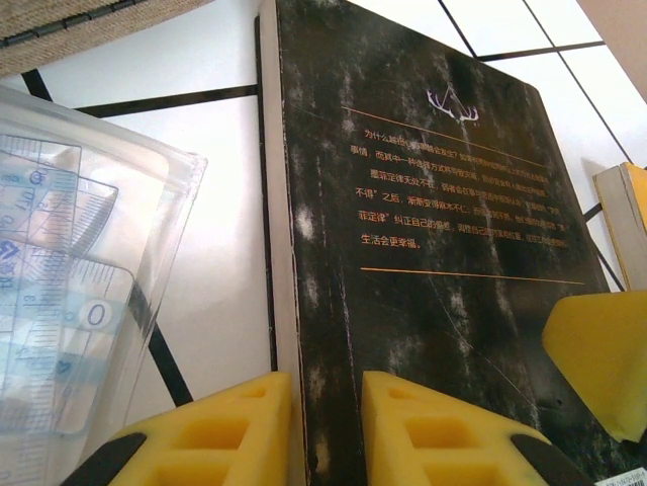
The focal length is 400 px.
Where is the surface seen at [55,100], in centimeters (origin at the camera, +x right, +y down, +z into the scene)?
(-6.8, -3.7, 10.1)

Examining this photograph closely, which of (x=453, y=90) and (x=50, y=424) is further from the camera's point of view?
(x=453, y=90)

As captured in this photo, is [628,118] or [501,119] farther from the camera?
[628,118]

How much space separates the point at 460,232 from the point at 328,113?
0.187ft

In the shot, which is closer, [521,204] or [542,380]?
[542,380]

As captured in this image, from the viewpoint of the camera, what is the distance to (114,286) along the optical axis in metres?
0.09

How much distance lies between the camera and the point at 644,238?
197 mm

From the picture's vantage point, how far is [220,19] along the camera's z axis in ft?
0.45

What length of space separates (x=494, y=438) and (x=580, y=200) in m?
0.19

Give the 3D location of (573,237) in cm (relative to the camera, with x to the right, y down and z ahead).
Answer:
(10.4, -0.3, 16.3)

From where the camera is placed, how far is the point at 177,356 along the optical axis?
93mm

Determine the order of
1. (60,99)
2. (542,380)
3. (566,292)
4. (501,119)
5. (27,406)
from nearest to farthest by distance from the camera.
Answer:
(27,406)
(60,99)
(542,380)
(566,292)
(501,119)

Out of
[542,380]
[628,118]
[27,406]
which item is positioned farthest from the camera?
[628,118]

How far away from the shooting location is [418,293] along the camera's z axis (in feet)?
0.37

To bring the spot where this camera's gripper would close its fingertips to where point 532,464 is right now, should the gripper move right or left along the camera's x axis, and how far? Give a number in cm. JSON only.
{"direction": "right", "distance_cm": 2.9}

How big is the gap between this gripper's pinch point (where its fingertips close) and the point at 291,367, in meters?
0.01

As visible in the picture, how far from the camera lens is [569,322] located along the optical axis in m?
0.10

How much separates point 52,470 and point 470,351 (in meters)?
0.10

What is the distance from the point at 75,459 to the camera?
0.08 meters

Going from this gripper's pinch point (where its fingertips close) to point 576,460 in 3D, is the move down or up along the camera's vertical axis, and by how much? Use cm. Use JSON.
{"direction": "down", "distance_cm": 2.9}

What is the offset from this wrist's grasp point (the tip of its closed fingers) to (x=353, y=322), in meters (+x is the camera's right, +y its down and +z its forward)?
(0.006, -0.015, 0.006)

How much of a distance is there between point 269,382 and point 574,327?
0.257 feet

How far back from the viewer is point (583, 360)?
3.74 inches

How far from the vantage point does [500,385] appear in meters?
0.12

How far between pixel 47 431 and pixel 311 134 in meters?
0.09

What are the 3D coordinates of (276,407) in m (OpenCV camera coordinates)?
(-0.008, 0.030, 0.074)

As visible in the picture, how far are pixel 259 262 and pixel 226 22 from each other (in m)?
0.09
